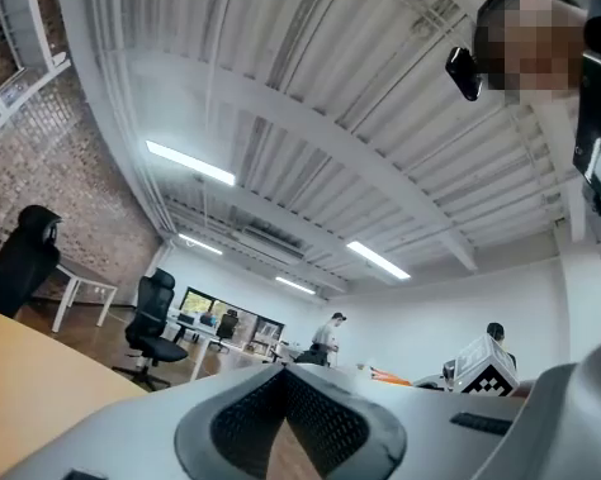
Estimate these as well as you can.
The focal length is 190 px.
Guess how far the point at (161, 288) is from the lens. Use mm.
The point at (161, 288) sits about 1649mm away.
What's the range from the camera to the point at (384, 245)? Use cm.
Somewhere near 328.3cm.
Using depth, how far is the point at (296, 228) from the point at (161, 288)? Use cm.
About 217.8cm apart.
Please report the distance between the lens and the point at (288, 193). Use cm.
The point at (288, 193) sits about 285.0cm away.
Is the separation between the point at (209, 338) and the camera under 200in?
yes
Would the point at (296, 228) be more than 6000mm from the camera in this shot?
no
